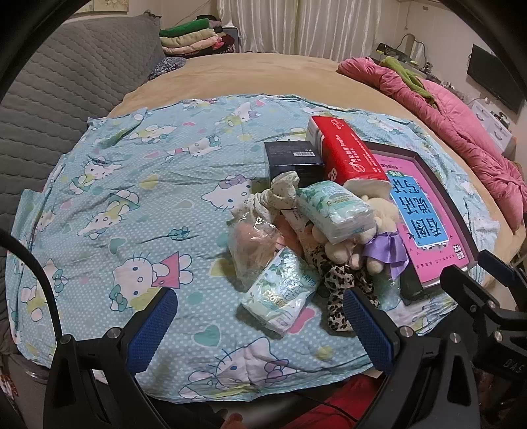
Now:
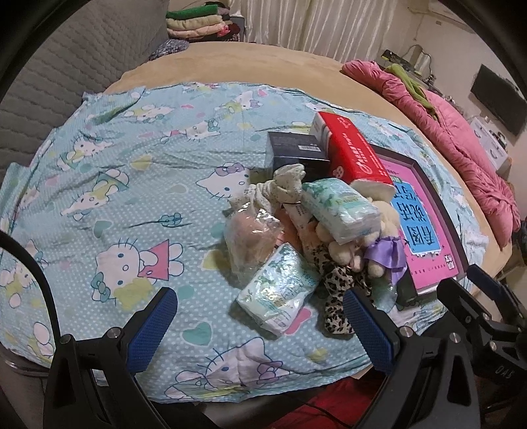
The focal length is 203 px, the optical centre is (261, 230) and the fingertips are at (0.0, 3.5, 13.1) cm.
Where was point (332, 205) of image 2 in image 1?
[323, 207]
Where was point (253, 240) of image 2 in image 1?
[252, 247]
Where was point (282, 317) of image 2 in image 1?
[284, 317]
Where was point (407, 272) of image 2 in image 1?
[410, 266]
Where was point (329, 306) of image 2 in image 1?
[331, 304]
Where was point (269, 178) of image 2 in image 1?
[267, 187]
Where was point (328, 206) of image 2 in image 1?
[320, 209]
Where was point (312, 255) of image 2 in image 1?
[311, 257]
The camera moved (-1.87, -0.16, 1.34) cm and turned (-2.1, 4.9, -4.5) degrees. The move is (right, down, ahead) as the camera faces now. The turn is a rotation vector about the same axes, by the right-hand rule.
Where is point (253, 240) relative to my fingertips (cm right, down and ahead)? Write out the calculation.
Match in image 1: (252, 247)
Lens distortion: small
Without the rotation = (252, 247) rotated by (2.1, -4.9, 4.5) degrees = (234, 238)
Shift in x = 234 - 253 = -19 px
Pixels from centre = 234 - 261 = -27 px
Depth = (focal length * move right - pixels from centre * move ahead) / shift = (203 * (-1.87) - (-27) * 1.34) / (-19) = (-379.61 - (-36.18)) / (-19) = -343.43 / (-19) = 18.1 cm
Right of the camera = (x - centre x) * depth / focal length = (253 - 261) * 18.1 / 203 = -0.7 cm
Down from the camera = (y - centre y) * depth / focal length = (240 - 230) * 18.1 / 203 = 0.9 cm
Offset = (right, down, depth) - fingertips = (-0.7, 0.9, 18.1) - (0.0, 3.5, 13.1) = (-0.7, -2.6, 5.0) cm
Between the fingers? no
